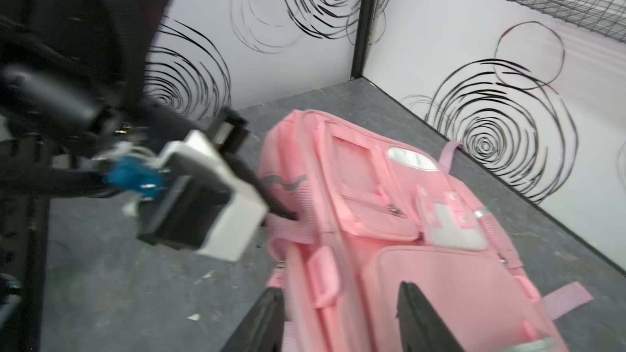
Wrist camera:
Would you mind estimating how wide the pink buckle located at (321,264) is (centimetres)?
2.3

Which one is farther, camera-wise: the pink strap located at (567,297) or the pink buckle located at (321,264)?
pink strap

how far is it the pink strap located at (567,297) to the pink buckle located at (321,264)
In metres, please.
0.415

